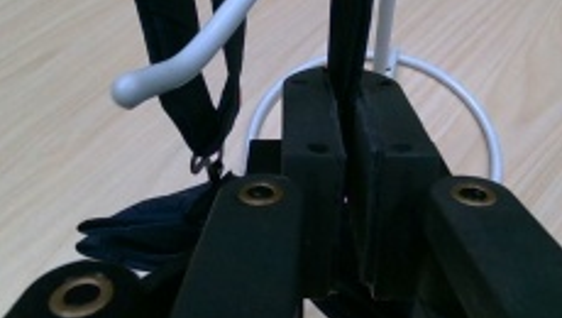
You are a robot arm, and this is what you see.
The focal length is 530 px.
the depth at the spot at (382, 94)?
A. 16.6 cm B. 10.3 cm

B. 10.3 cm

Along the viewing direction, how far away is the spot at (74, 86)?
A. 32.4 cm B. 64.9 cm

A. 32.4 cm

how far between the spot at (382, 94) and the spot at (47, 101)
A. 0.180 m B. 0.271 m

B. 0.271 m

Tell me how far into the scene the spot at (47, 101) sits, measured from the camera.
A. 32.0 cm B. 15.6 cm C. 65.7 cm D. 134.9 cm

A. 32.0 cm

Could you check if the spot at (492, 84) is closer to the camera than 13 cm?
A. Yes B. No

B. No

